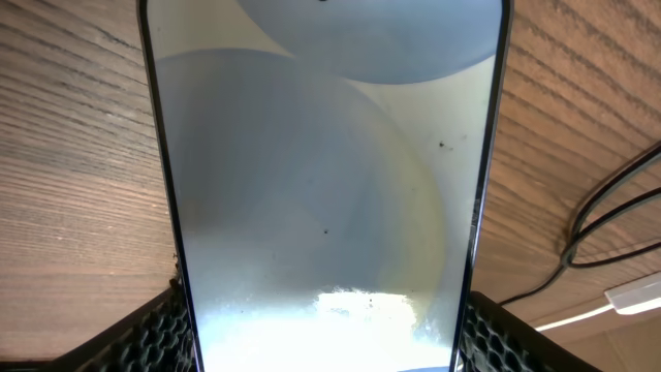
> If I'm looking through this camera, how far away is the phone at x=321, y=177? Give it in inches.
3.0 inches
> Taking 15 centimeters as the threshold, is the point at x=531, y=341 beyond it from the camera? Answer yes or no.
no
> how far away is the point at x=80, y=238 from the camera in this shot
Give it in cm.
15.7 centimeters
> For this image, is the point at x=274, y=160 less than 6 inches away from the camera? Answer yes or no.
yes
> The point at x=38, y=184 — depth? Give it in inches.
5.0 inches
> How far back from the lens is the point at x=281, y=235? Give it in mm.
81 millimeters
